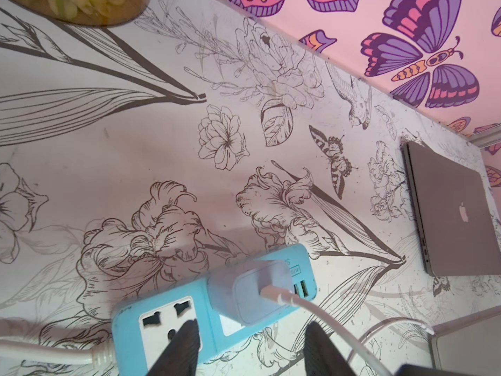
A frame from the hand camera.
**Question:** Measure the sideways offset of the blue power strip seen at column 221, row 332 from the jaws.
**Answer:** 2.2 centimeters left or so.

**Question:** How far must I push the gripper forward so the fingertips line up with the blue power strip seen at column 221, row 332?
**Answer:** Still 4.6 centimeters.

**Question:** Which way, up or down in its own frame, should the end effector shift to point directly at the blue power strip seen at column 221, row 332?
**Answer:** It's down.

